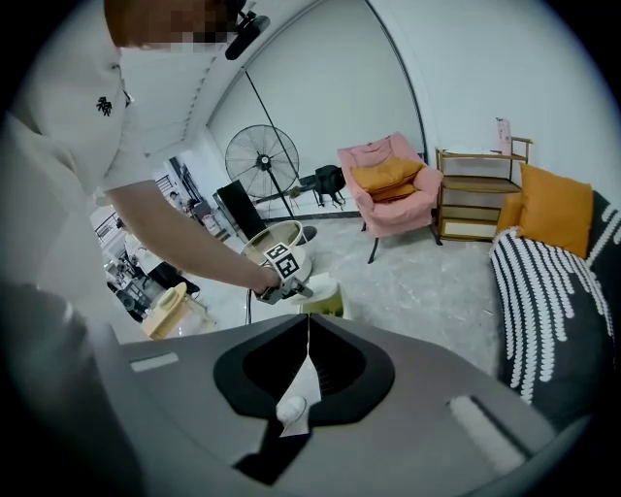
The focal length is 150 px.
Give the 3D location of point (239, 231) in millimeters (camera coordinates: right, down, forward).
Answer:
(-1226, -207, 2305)

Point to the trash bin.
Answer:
(325, 306)

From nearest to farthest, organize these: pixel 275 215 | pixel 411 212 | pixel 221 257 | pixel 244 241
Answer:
pixel 221 257, pixel 411 212, pixel 244 241, pixel 275 215

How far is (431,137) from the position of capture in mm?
827

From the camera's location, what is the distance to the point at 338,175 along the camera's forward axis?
5.412 feet

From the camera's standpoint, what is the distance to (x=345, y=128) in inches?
53.45

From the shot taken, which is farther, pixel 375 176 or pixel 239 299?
pixel 239 299

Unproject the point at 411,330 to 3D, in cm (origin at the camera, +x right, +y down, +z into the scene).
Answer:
(55.4, 48.4, 65.5)

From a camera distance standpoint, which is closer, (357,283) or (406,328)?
(406,328)

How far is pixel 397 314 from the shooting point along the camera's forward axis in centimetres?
76.3

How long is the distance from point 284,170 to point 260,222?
46.21 inches

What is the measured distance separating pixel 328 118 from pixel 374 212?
1321 mm

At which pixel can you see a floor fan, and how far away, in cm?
(263,156), 138.3 cm

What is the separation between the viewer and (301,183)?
7.308 ft

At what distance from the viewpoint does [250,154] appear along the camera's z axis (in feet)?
4.50

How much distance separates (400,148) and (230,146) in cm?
160.4

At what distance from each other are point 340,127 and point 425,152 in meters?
0.95

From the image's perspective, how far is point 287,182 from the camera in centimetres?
162.3

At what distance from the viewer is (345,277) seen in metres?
1.16
